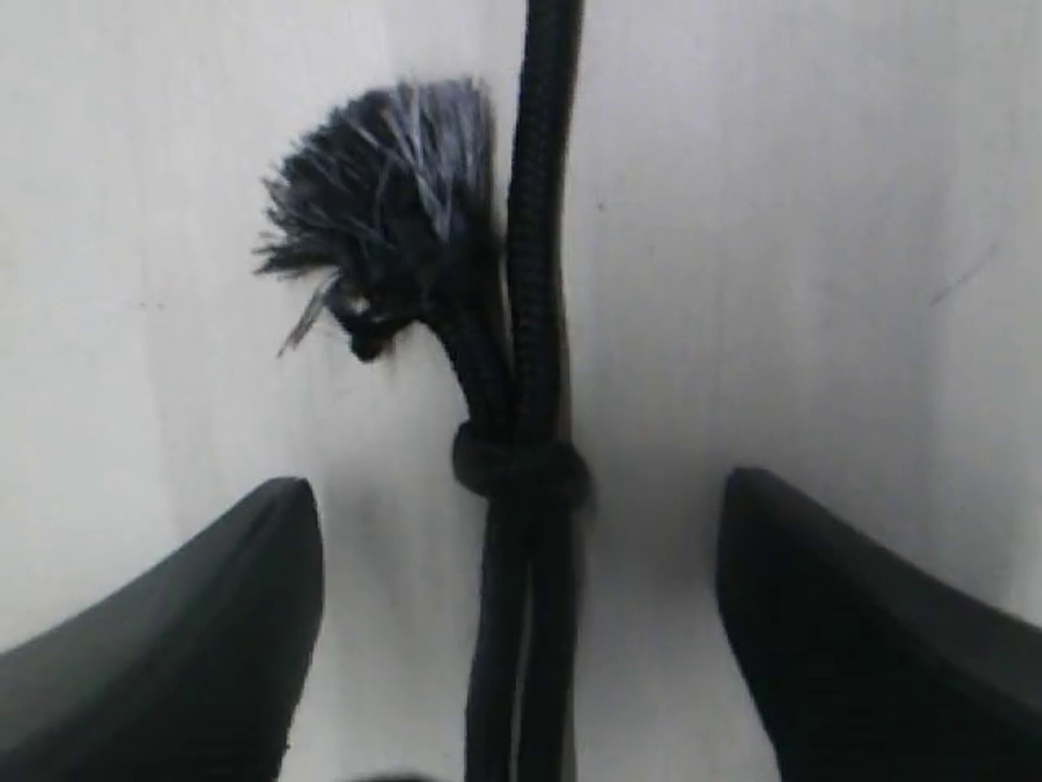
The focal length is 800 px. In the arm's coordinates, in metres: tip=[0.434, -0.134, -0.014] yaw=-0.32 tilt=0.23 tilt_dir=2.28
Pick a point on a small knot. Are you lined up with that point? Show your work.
Small knot: pixel (518, 465)
Spot straight below the gripper: (537, 545)
Error right in the picture ≈ -0.003 m
Error up in the picture ≈ 0.015 m
Picture right, in the arm's axes = (cos(yaw), sin(yaw)) = (cos(-0.32), sin(-0.32)) = (0.949, -0.315)
Picture up, in the arm's axes = (-sin(yaw), cos(yaw)) = (0.315, 0.949)
Move = error right · picture right + error up · picture up = -0.003 · (0.949, -0.315) + 0.015 · (0.315, 0.949) = (0.002, 0.015) m
Goal = tip + move = (0.434, -0.134) + (0.002, 0.015) = (0.436, -0.119) m
Distance to move = √(0.002² + 0.015²) = 0.015 m
Lined up (within 0.02 m)? 0.015 < 0.02, so yes
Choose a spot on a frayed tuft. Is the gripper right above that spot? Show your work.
Frayed tuft: pixel (383, 194)
Spot straight below the gripper: (537, 545)
Error right in the picture ≈ -0.022 m
Error up in the picture ≈ 0.055 m
Picture right, in the arm's axes = (cos(yaw), sin(yaw)) = (cos(-0.32), sin(-0.32)) = (0.949, -0.315)
Picture up, in the arm's axes = (-sin(yaw), cos(yaw)) = (0.315, 0.949)
Move = error right · picture right + error up · picture up = -0.022 · (0.949, -0.315) + 0.055 · (0.315, 0.949) = (-0.004, 0.059) m
Goal = tip + move = (0.434, -0.134) + (-0.004, 0.059) = (0.430, -0.075) m
Distance to move = √((-0.004)² + 0.059²) = 0.059 m
Lined up (within 0.02 m)? 0.059 ≥ 0.02, so no
